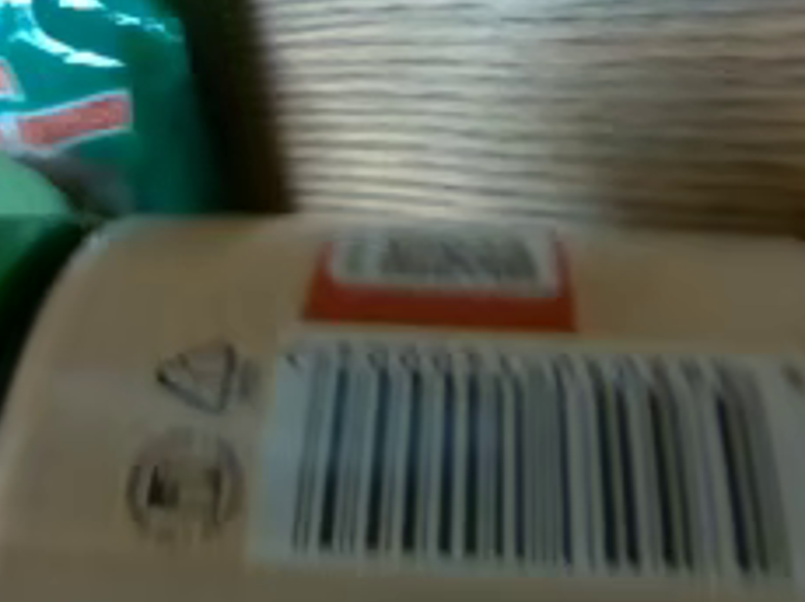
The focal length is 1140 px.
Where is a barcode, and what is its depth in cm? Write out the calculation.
Position in the image: (509, 456)
Edge pixels: (269, 444), (779, 473)
Span in pixels = sqrt((779 - 269)^2 + (473 - 444)^2) = 511 px
Real span: about 2.8 cm
Distance = focal length * real span / span in pixels = 1140 * 2.8 / 511 = 6.2 cm
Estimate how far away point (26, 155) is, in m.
0.16
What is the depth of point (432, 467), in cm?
6.3
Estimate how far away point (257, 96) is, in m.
0.15
